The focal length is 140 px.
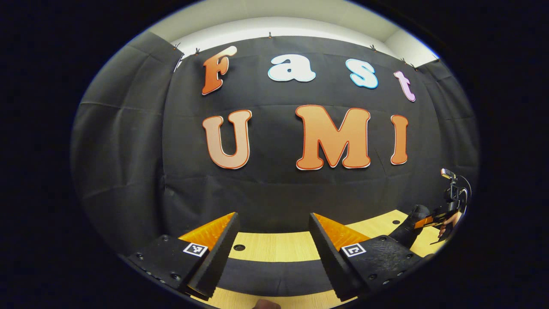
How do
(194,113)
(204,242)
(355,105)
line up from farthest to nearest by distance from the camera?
(194,113)
(355,105)
(204,242)

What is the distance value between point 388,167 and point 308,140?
1.483ft

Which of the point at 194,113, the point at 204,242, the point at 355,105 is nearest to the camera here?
the point at 204,242

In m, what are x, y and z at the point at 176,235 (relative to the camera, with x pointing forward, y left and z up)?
(0.562, 0.629, -0.569)

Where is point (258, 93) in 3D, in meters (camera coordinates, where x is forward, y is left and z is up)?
(0.590, 0.076, 0.344)

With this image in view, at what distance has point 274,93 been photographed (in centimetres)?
57.9

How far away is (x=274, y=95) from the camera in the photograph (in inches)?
22.82

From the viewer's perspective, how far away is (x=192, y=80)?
0.630 meters

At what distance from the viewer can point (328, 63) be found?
1.706 feet

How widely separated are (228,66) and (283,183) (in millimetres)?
782

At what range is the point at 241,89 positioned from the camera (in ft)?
1.969

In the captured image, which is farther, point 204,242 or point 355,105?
point 355,105

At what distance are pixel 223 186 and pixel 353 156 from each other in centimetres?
67.2

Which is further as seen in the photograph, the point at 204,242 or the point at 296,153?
the point at 296,153

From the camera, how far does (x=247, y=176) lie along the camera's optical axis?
64.7 cm

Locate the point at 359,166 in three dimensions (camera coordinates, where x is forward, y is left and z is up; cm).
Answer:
(54.9, -39.1, -4.8)

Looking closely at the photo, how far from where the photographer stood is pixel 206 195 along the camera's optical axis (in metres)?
0.706

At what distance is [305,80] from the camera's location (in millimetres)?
552

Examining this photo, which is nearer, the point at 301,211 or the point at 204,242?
the point at 204,242

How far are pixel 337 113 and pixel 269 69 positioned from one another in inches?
16.73

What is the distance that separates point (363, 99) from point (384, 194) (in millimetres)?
578

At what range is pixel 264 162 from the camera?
0.620m

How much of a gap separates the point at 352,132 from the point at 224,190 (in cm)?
72.1
